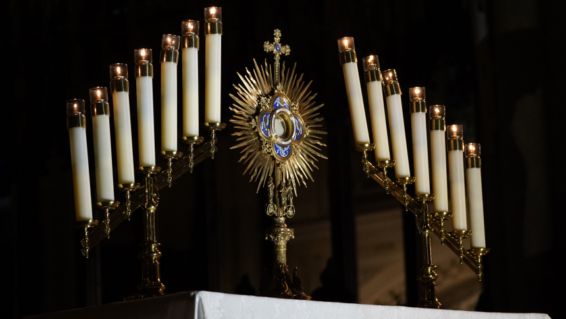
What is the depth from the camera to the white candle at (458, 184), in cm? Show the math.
Edge pixels: (454, 124), (458, 231)
True size across the line of sight ≈ 39.8 cm
Size in pixels = sqrt((458 - 454)^2 + (231 - 124)^2) = 107 px
Focal length ≈ 1570 px
Distance from the camera = focal length * true size / size in pixels = 1570 * 39.8 / 107 = 584.0 cm
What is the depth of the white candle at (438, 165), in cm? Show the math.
Edge pixels: (436, 105), (440, 212)
True size across the line of sight ≈ 39.4 cm
Size in pixels = sqrt((440 - 436)^2 + (212 - 105)^2) = 107 px
Distance from the camera = focal length * true size / size in pixels = 1570 * 39.4 / 107 = 578.1 cm
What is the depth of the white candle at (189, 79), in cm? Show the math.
Edge pixels: (189, 20), (189, 137)
True size across the line of sight ≈ 35.9 cm
Size in pixels = 137 - 20 = 117 px
Distance from the camera = focal length * true size / size in pixels = 1570 * 35.9 / 117 = 481.7 cm
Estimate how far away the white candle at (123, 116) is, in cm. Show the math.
Edge pixels: (117, 63), (126, 184)
True size across the line of sight ≈ 35.0 cm
Size in pixels = sqrt((126 - 117)^2 + (184 - 63)^2) = 121 px
Distance from the camera = focal length * true size / size in pixels = 1570 * 35.0 / 121 = 454.1 cm
